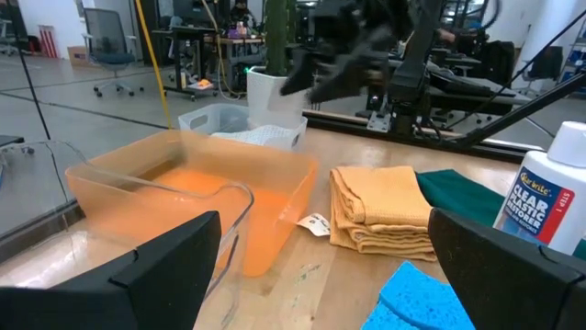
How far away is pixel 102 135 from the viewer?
250.7 cm

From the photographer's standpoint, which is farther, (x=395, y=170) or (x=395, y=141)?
(x=395, y=141)

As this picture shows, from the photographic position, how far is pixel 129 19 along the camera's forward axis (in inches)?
155.34

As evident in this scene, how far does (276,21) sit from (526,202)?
53.0cm

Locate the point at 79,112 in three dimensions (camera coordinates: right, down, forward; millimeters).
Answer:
(-2167, -532, 3011)

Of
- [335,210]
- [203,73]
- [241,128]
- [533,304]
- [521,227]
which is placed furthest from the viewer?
[203,73]

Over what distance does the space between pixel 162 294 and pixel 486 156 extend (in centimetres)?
77.3

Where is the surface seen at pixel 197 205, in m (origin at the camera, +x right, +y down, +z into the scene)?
(-0.087, 0.037, 0.273)

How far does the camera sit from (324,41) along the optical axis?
42.7 centimetres

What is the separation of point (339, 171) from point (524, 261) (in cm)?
36.3

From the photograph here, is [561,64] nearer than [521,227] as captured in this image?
No

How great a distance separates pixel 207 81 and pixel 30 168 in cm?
357.7

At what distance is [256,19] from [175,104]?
143.1cm

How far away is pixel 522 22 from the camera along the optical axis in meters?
3.964

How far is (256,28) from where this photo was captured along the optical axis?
3.691 m

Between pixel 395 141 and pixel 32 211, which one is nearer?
pixel 32 211

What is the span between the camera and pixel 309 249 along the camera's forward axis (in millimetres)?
352

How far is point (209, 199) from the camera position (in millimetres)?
265

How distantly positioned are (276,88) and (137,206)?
398mm

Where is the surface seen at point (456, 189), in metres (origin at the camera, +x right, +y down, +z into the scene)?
(0.278, 0.042, 0.498)

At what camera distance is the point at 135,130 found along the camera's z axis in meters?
2.676

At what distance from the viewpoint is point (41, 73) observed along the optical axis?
3991 millimetres

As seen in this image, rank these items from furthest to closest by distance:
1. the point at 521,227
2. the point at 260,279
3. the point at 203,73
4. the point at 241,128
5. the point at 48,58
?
1. the point at 48,58
2. the point at 203,73
3. the point at 241,128
4. the point at 260,279
5. the point at 521,227
